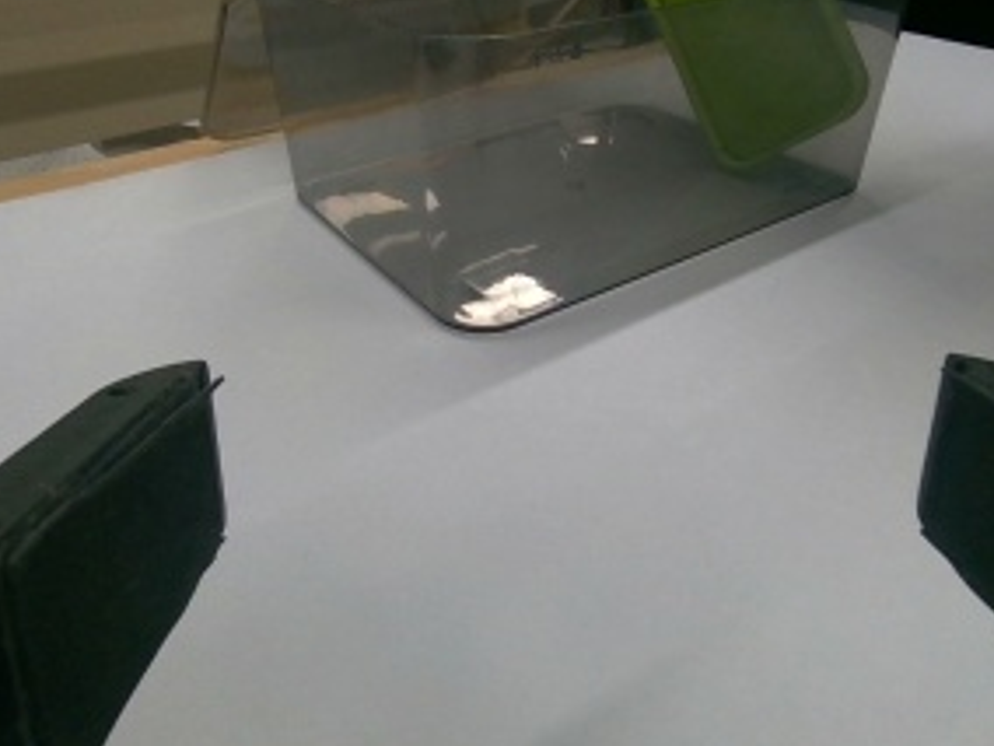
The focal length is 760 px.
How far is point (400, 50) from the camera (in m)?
0.225
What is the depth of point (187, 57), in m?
1.337
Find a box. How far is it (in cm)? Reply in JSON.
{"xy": [547, 131], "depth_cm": 23.5}
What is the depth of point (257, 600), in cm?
17.8
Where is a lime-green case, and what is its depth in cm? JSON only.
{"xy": [771, 64], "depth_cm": 27.7}
